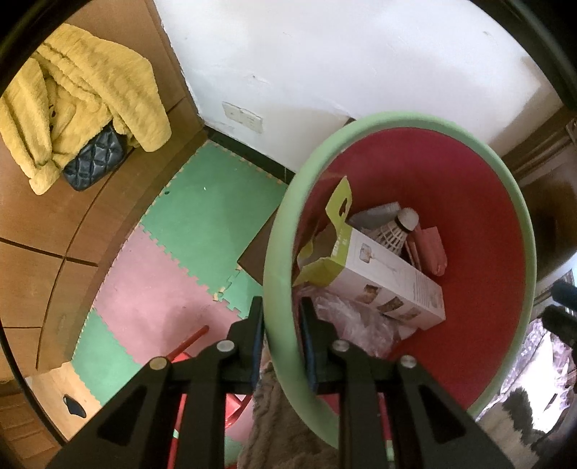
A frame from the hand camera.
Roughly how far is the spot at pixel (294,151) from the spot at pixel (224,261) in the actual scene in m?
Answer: 0.491 m
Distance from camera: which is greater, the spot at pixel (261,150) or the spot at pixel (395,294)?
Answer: The spot at pixel (261,150)
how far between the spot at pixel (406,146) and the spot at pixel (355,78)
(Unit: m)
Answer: 0.276 m
